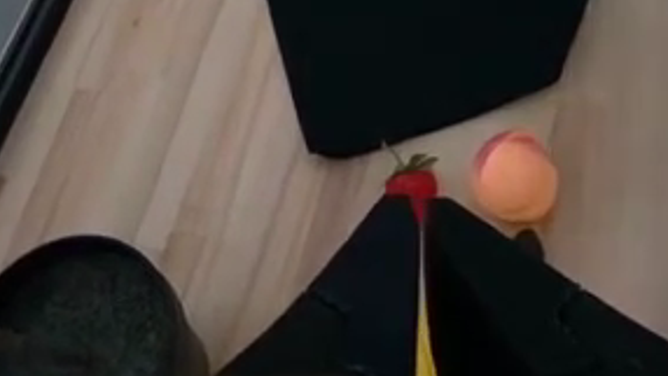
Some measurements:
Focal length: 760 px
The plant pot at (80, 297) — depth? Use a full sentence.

Measured from the camera, the plant pot at (80, 297) is 15.6 inches away.

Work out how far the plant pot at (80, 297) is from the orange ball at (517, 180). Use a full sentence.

The distance of the plant pot at (80, 297) from the orange ball at (517, 180) is about 9.6 inches.

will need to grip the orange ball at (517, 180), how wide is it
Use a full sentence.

To grasp the orange ball at (517, 180), the gripper must open about 1.9 inches.

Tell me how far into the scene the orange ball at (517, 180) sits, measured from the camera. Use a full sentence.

The distance between the lens and the orange ball at (517, 180) is 16.7 inches.

